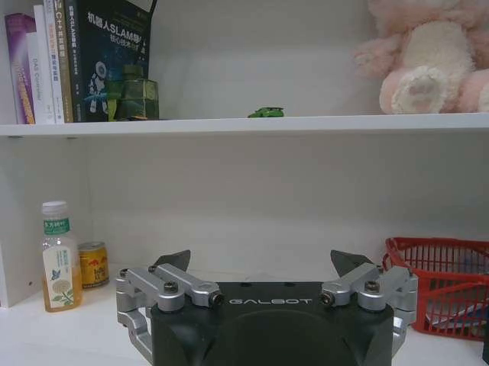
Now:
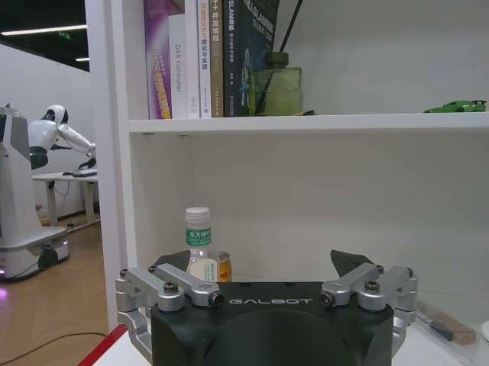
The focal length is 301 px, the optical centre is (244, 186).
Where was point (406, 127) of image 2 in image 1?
[195, 131]
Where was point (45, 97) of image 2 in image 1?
hidden
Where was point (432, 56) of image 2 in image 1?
[280, 65]
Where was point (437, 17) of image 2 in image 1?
[282, 31]
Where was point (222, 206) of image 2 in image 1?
[115, 202]
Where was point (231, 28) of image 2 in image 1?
[73, 45]
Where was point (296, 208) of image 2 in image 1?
[176, 203]
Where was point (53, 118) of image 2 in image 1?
hidden
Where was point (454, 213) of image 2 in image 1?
[308, 208]
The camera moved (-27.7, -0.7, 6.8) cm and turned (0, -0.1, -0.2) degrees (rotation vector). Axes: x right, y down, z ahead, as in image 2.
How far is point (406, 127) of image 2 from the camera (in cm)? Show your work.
Same point in image 1: (195, 131)
Lens distortion: small
Corrected for the turn = (195, 131) rotated by (0, 0.1, 0.2) degrees = (196, 131)
Disparity in x = 196 - 406 = -210 px
Pixels from centre = 196 - 244 = -48 px
Depth = (focal length * move right - pixels from centre * move ahead) / disparity = (301 * (-27.7) - (-48) * 6.8) / (-210) = (-8337.7 - (-326.4)) / (-210) = -8011.3 / (-210) = 38.1 cm
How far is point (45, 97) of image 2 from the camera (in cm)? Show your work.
Same point in image 1: hidden, so can't triangulate
Depth ~ 394.2 cm
